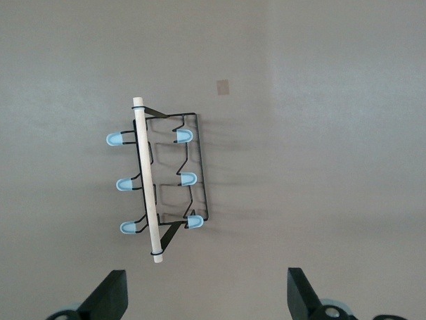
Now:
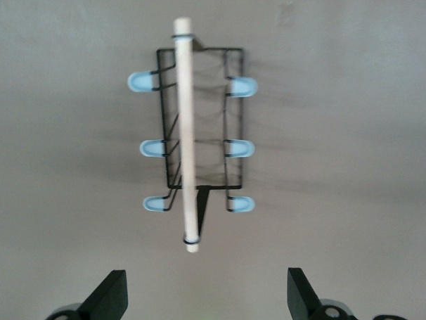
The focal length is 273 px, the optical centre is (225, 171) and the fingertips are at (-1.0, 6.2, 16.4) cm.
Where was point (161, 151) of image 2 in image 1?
[131, 186]
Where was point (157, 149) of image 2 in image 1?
[129, 185]
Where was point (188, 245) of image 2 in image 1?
[154, 257]
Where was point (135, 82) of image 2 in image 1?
[111, 139]
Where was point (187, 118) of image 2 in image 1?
[144, 158]
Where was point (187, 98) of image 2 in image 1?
[143, 145]
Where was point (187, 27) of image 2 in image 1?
[140, 101]
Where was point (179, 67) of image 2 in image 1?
[137, 126]
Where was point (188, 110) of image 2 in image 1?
[144, 153]
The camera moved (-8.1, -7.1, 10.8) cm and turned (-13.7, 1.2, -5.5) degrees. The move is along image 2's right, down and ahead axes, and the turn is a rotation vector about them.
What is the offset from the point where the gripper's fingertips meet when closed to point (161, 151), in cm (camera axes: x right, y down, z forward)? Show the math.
In image 1: (131, 186)
Lens distortion: small
Corrected for the turn = (131, 186) rotated by (13.7, -1.2, 5.5) degrees = (125, 110)
Shift in y = 110 - 151 = -41 px
Pixels from centre = 110 - 171 = -61 px
Depth = (focal length * move down - pixels from centre * move ahead) / shift = (273 * (-7.1) - (-61) * 10.8) / (-41) = (-1938.3 - (-658.8)) / (-41) = -1279.5 / (-41) = 31.2 cm
Right of the camera = (x - centre x) * depth / focal length = (161 - 225) * 31.2 / 273 = -7.3 cm
Down from the camera = (y - centre y) * depth / focal length = (151 - 171) * 31.2 / 273 = -2.3 cm
Offset = (right, down, depth) - fingertips = (-7.3, -2.3, 31.2) - (-1.0, 6.2, 16.4) = (-6.3, -8.5, 14.8) cm
Between the fingers? no
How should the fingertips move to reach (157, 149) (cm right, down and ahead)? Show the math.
In image 1: (129, 185)
Lens distortion: small
Corrected for the turn = (129, 185) rotated by (13.7, -1.2, 5.5) degrees = (123, 109)
Shift in y = 109 - 149 = -40 px
Pixels from centre = 109 - 171 = -62 px
Depth = (focal length * move down - pixels from centre * move ahead) / shift = (273 * (-7.1) - (-62) * 10.8) / (-40) = (-1938.3 - (-669.6)) / (-40) = -1268.7 / (-40) = 31.7 cm
Right of the camera = (x - centre x) * depth / focal length = (157 - 225) * 31.7 / 273 = -7.9 cm
Down from the camera = (y - centre y) * depth / focal length = (149 - 171) * 31.7 / 273 = -2.6 cm
Offset = (right, down, depth) - fingertips = (-7.9, -2.6, 31.7) - (-1.0, 6.2, 16.4) = (-6.9, -8.8, 15.3) cm
Between the fingers? no
